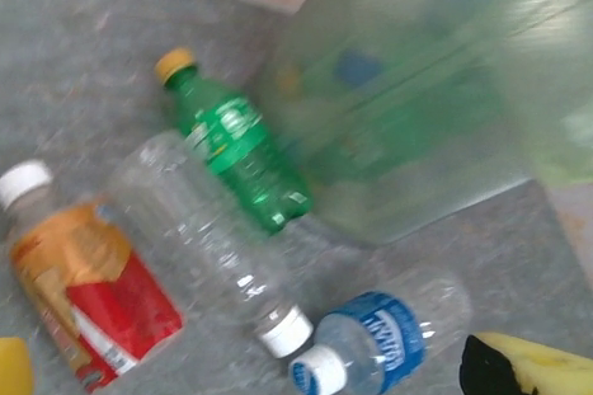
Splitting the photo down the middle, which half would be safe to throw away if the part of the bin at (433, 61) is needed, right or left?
left
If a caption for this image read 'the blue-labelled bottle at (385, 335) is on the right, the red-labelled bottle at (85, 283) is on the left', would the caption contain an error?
no
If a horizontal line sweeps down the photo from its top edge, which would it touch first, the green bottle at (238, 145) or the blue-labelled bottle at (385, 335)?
the green bottle
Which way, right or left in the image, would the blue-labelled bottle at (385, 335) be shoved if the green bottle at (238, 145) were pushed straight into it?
right
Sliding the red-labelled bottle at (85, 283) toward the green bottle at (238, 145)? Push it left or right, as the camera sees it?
right
